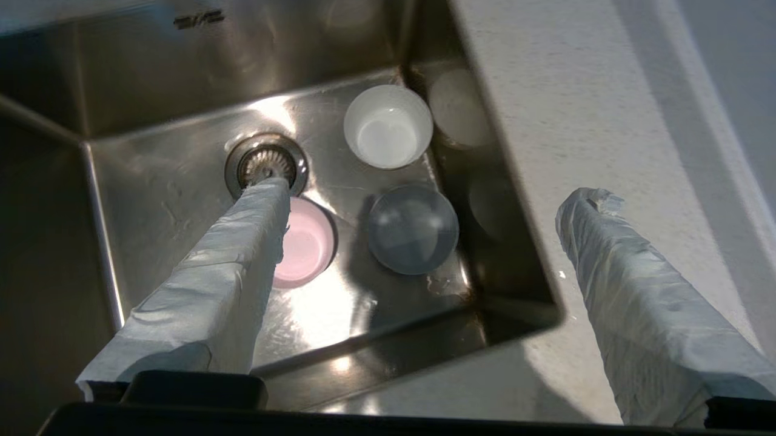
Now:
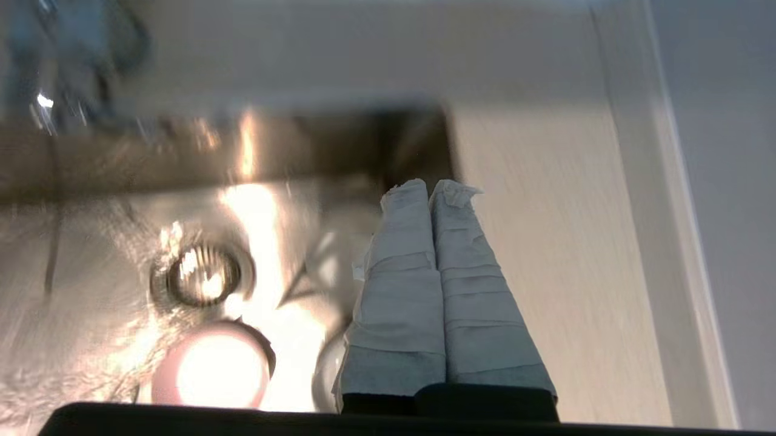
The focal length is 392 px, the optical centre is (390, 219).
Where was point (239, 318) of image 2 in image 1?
[299, 199]
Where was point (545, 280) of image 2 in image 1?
[536, 60]
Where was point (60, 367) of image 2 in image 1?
[171, 253]
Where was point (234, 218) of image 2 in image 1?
[280, 119]
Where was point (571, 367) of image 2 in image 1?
[574, 125]
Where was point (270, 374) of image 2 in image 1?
[333, 241]
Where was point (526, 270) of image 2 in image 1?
[518, 55]
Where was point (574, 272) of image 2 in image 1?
[563, 50]
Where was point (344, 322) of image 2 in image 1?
[388, 191]
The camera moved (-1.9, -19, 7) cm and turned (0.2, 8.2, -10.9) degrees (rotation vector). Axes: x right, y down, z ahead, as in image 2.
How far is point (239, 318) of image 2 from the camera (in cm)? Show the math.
Match in image 1: (299, 199)
Lens distortion: small
With the camera's turn undone = (299, 199) rotated by (-0.2, -8.2, 10.9) degrees = (243, 176)
Parallax in y = 176 − 318 = -142 px
Pixels from centre = 176 − 219 = -43 px
Depth = (focal length × move down − pixels from centre × move ahead) ÷ parallax = (392 × (-19) − (-43) × 7) ÷ (-142) = (-7448 − (-301)) ÷ (-142) = -7147 ÷ (-142) = 50.3 cm
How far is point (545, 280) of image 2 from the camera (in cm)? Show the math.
Match in image 1: (536, 60)
Lens distortion: small
With the camera's turn undone = (536, 60) rotated by (-0.2, -8.2, 10.9) degrees = (501, 93)
Parallax in y = 93 − 280 = -187 px
Pixels from centre = 93 − 219 = -126 px
Depth = (focal length × move down − pixels from centre × move ahead) ÷ parallax = (392 × (-19) − (-126) × 7) ÷ (-187) = (-7448 − (-882)) ÷ (-187) = -6566 ÷ (-187) = 35.1 cm
